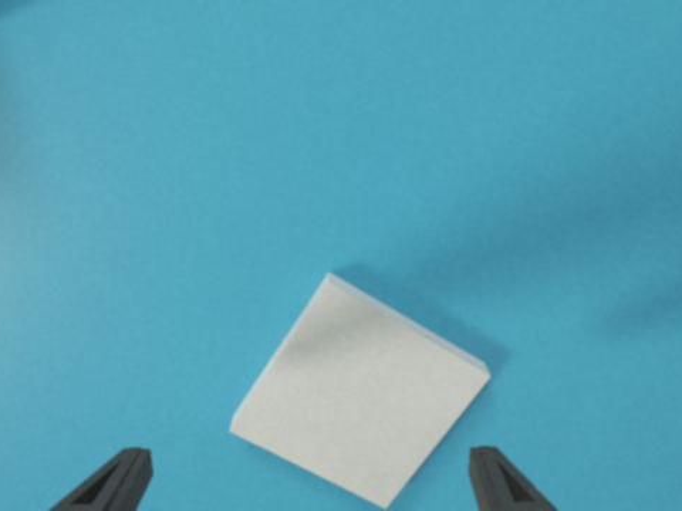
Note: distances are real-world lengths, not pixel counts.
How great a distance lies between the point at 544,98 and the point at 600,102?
1.6cm

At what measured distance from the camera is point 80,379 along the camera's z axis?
189 mm

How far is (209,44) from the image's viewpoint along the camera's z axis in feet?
0.518

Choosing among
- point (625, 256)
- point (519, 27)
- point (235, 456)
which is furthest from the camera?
point (235, 456)

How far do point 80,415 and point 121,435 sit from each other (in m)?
0.015

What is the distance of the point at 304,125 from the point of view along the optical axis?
6.50 inches

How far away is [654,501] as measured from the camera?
20.9cm

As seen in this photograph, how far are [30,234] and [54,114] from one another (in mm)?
36

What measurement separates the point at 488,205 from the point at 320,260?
52 millimetres

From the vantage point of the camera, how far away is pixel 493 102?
164 millimetres

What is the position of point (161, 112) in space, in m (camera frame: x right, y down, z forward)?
(-0.049, -0.039, 0.163)

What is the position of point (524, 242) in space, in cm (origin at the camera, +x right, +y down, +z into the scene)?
(5.6, -0.4, 17.7)

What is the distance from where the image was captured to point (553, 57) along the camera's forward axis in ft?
0.525

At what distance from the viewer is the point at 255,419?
0.185 m

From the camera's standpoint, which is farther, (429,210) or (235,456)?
(235,456)

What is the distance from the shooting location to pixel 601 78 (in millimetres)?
162
